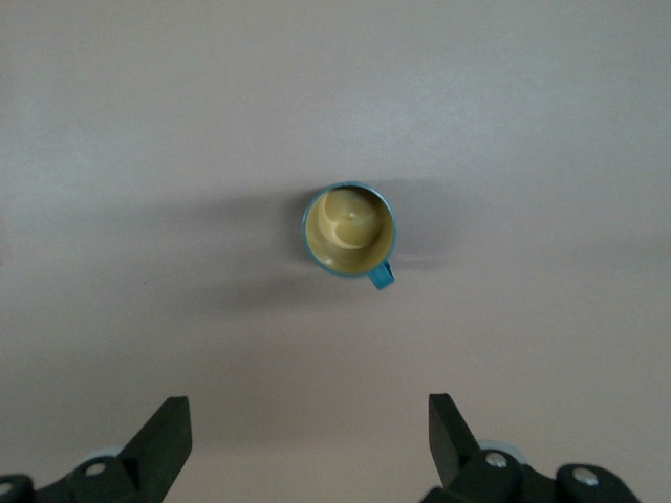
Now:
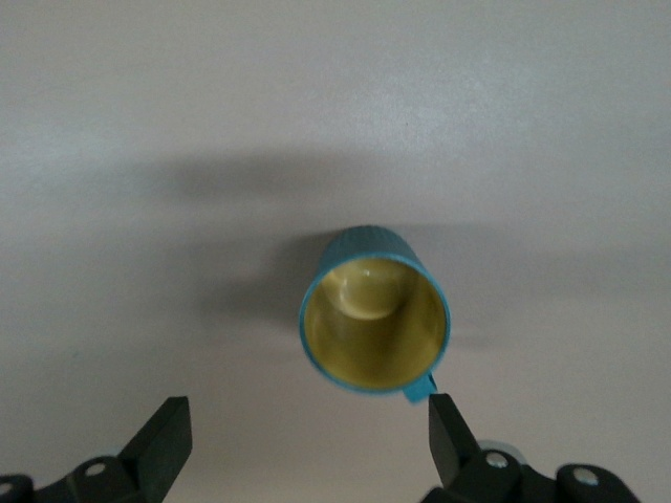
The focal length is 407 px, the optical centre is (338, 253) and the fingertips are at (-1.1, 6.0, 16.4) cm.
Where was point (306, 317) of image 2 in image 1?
[306, 230]
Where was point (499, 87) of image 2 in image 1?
[434, 84]
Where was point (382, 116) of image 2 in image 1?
[356, 105]
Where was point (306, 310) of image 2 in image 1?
[309, 228]
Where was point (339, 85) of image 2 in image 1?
[326, 85]
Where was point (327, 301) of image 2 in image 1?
[323, 235]
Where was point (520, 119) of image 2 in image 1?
[450, 105]
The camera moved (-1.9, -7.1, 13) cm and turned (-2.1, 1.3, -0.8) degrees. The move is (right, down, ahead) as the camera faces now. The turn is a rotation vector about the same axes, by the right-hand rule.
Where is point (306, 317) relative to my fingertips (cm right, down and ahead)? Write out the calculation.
In image 1: (306, 230)
Lens distortion: small
Corrected for the turn = (306, 230) rotated by (2.1, -1.3, 0.8) degrees = (297, 214)
Parallax in y = 214 - 317 = -103 px
Pixels from centre = 214 - 253 = -39 px
Depth = (focal length * move down - pixels from centre * move ahead) / parallax = (407 * (-7.1) - (-39) * 13) / (-103) = (-2889.7 - (-507)) / (-103) = -2382.7 / (-103) = 23.1 cm
Right of the camera = (x - centre x) * depth / focal length = (306 - 338) * 23.1 / 407 = -1.8 cm
Down from the camera = (y - centre y) * depth / focal length = (317 - 253) * 23.1 / 407 = 3.6 cm
From the fingertips = (right, down, depth) - fingertips = (-1.8, 3.6, 23.1) - (-1.1, 6.0, 16.4) = (-0.7, -2.4, 6.7) cm
Would the fingertips close on that exact spot? no
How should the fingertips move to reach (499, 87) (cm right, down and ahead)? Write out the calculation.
In image 1: (434, 84)
Lens distortion: small
Corrected for the turn = (434, 84) rotated by (2.1, -1.3, 0.8) degrees = (428, 68)
Parallax in x = 428 - 499 = -71 px
Pixels from centre = 428 - 338 = 90 px
Depth = (focal length * move right - pixels from centre * move ahead) / parallax = (407 * (-1.9) - 90 * 13) / (-71) = (-773.3 - 1170) / (-71) = -1943.3 / (-71) = 27.4 cm
Right of the camera = (x - centre x) * depth / focal length = (499 - 338) * 27.4 / 407 = 10.8 cm
Down from the camera = (y - centre y) * depth / focal length = (87 - 253) * 27.4 / 407 = -11.2 cm
From the fingertips = (right, down, depth) - fingertips = (10.8, -11.2, 27.4) - (-1.1, 6.0, 16.4) = (11.9, -17.2, 11.0) cm
Would the fingertips close on that exact spot? no
